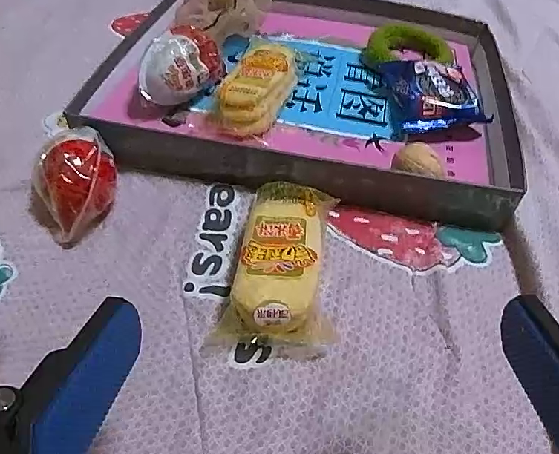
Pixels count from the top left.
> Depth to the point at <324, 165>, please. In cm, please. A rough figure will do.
around 26 cm
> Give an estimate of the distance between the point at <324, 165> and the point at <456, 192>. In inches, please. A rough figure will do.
around 3 in
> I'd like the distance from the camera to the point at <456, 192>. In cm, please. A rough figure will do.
around 25 cm
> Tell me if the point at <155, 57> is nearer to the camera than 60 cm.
yes
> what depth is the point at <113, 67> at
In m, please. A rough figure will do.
around 0.32 m
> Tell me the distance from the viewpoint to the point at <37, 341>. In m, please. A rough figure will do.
around 0.20 m
